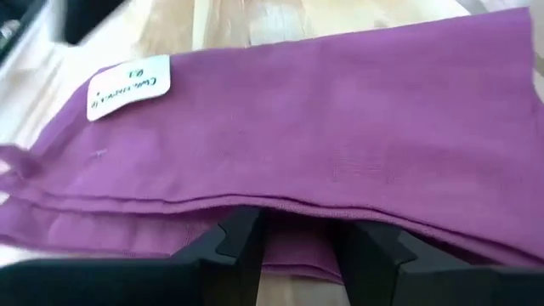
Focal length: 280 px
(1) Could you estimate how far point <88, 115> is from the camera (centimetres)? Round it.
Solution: roughly 15 centimetres
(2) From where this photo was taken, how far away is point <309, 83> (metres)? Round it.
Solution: roughly 0.13 metres
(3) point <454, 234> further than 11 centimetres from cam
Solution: no
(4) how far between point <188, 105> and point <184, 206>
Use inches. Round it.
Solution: roughly 2 inches
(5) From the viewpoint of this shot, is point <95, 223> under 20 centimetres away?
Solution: yes
